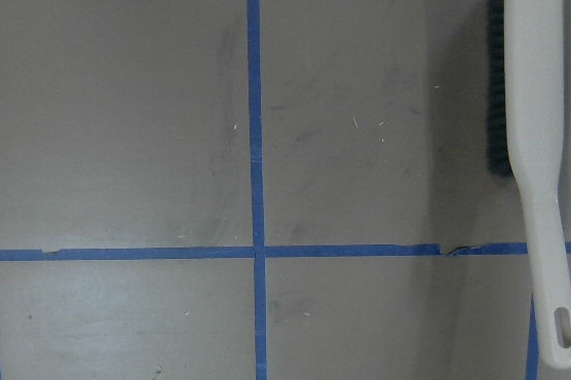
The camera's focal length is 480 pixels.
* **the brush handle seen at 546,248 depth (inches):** 13.1
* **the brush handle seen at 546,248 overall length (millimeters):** 121
